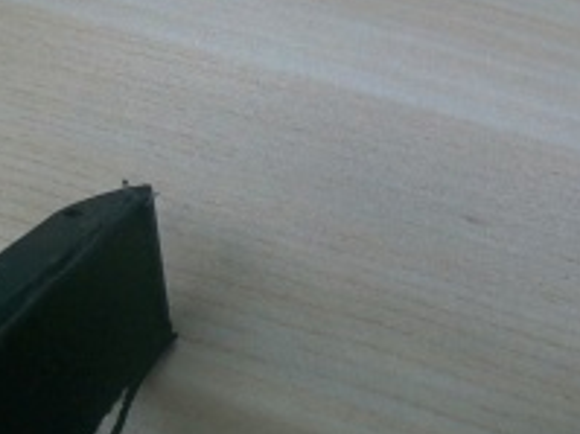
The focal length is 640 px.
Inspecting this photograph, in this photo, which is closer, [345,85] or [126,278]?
[126,278]

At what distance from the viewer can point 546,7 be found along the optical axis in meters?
0.115

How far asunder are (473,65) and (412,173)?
2.5cm

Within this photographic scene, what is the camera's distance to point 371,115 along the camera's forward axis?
113mm

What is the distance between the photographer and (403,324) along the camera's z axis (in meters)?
0.098

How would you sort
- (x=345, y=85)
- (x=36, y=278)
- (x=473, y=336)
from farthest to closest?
(x=345, y=85), (x=473, y=336), (x=36, y=278)

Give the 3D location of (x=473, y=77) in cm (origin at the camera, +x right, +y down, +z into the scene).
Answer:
(3.4, -2.6, 11.2)

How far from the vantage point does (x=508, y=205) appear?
102 mm

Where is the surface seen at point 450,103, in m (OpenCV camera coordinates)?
(0.029, -0.021, 0.111)

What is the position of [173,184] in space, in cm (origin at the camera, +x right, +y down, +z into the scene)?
(-1.9, -0.6, 11.4)

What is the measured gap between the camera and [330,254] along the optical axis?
0.341ft

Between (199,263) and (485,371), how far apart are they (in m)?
0.048

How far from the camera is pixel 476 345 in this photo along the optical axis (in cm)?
9.4

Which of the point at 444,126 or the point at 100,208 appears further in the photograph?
the point at 444,126

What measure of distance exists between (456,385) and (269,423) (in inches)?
1.08

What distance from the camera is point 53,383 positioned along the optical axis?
0.069 m

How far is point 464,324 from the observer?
0.314ft

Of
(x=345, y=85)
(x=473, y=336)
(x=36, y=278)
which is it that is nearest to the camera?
(x=36, y=278)

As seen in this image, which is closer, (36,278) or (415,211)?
(36,278)

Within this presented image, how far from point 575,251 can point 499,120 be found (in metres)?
0.027

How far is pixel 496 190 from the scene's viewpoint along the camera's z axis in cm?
10.3

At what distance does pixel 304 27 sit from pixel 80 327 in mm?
74
